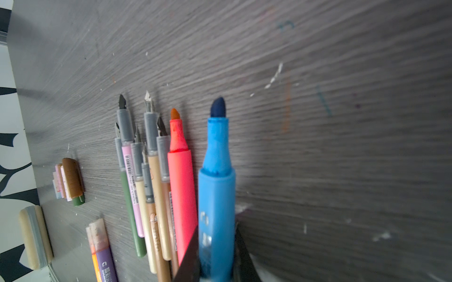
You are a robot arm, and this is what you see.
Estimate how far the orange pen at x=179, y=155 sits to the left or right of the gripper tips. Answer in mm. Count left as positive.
22
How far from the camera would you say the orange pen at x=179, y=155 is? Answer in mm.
99
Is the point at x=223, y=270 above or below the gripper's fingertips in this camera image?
below
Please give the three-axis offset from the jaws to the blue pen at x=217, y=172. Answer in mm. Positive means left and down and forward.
-1, -50, -12
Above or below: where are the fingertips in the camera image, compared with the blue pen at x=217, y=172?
below
